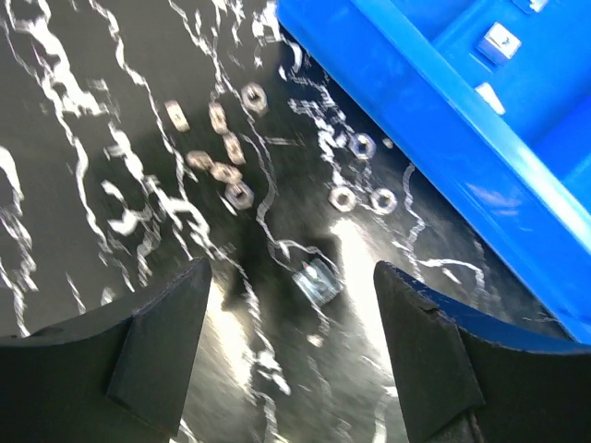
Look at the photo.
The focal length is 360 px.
Operator: Can you tell me if the bright blue rectangular plastic tray seen at [513, 170] is right or left of the silver nut seen at [238, 194] in this shot?
Robot: right
Operator: If a person carried the bright blue rectangular plastic tray seen at [513, 170] to the silver nut seen at [238, 194], would they be moving it farther from the camera or closer to the camera?
Robot: farther
